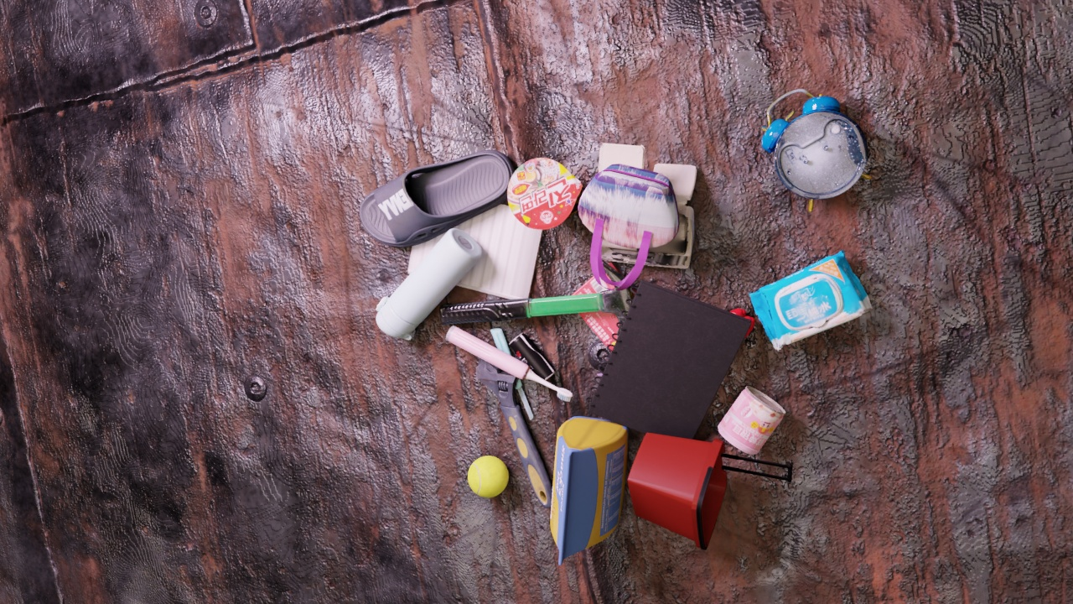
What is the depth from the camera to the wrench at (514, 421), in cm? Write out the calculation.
Edges: (478, 360), (549, 501)
True size across the line of sight ≈ 25.2 cm
Apparent size = sqrt((549 - 478)^2 + (501 - 360)^2) = 158 px
Focal length ≈ 770 px
Distance from the camera = focal length * true size / apparent size = 770 * 25.2 / 158 = 122.8 cm
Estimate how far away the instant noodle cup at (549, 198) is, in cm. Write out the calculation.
Edges: (506, 191), (581, 191)
True size across the line of sight ≈ 11.0 cm
Apparent size = 581 - 506 = 75 px
Distance from the camera = focal length * true size / apparent size = 770 * 11.0 / 75 = 112.9 cm
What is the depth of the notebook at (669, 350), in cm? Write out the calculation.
Edges: (695, 299), (643, 432)
True size across the line of sight ≈ 20.6 cm
Apparent size = sqrt((695 - 643)^2 + (432 - 299)^2) = 143 px
Distance from the camera = focal length * true size / apparent size = 770 * 20.6 / 143 = 110.9 cm
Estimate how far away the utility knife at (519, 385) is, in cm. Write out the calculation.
Edges: (495, 327), (531, 420)
True size across the line of sight ≈ 15.9 cm
Apparent size = sqrt((531 - 495)^2 + (420 - 327)^2) = 100 px
Distance from the camera = focal length * true size / apparent size = 770 * 15.9 / 100 = 122.4 cm
